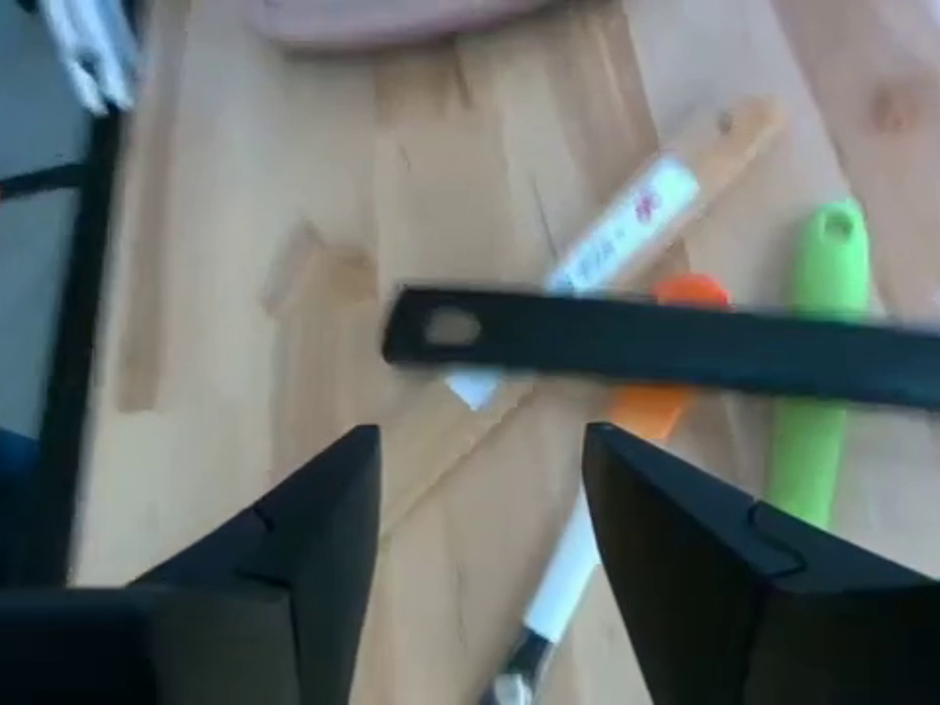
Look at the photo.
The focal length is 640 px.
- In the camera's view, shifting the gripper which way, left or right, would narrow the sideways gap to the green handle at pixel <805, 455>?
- right
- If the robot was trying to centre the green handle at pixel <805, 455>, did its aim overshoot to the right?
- no
